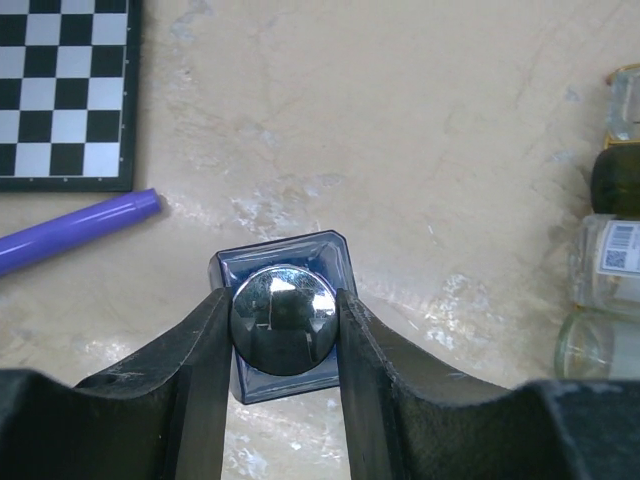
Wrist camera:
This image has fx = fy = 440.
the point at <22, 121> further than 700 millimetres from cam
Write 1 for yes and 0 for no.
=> 0
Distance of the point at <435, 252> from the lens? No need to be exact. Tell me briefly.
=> 452 millimetres or so.
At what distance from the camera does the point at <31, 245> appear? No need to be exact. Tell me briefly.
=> Maybe 397 millimetres.
